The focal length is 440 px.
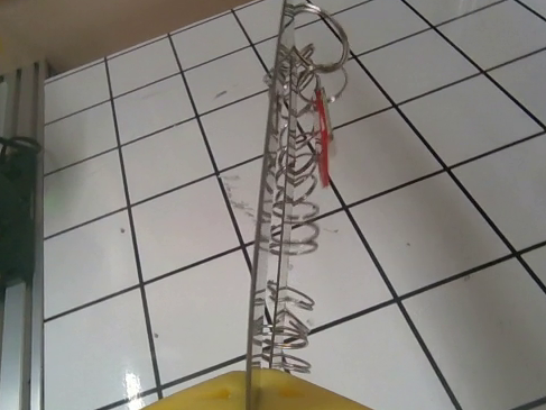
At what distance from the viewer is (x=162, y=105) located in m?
0.56

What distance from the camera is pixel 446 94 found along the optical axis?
0.48 metres

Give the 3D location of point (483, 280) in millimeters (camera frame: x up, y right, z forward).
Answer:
(-58, 162, 348)

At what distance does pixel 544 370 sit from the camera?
302 mm

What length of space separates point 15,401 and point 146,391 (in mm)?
118

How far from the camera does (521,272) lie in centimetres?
34.7

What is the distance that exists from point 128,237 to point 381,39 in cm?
37.8

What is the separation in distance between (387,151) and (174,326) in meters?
0.26

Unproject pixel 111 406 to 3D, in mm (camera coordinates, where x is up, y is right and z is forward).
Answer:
(-158, -127, 332)

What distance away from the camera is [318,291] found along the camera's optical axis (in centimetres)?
36.5

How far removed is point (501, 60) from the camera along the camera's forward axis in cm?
49.4

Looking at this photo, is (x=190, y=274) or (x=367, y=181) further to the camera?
(x=367, y=181)

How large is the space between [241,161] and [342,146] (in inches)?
4.13

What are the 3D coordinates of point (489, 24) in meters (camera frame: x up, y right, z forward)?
(0.207, 0.248, 0.535)

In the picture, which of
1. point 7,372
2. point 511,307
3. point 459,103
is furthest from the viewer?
point 459,103

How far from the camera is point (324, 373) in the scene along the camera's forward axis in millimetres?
323

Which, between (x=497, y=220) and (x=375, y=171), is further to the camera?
(x=375, y=171)

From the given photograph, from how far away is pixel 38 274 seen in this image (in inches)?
16.74

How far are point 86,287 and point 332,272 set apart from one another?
0.23 m

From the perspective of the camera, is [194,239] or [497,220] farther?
[194,239]

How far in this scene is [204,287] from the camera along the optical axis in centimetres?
38.5

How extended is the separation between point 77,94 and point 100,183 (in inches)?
7.51

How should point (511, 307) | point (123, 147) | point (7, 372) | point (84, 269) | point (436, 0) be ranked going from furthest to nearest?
point (436, 0) → point (123, 147) → point (84, 269) → point (7, 372) → point (511, 307)
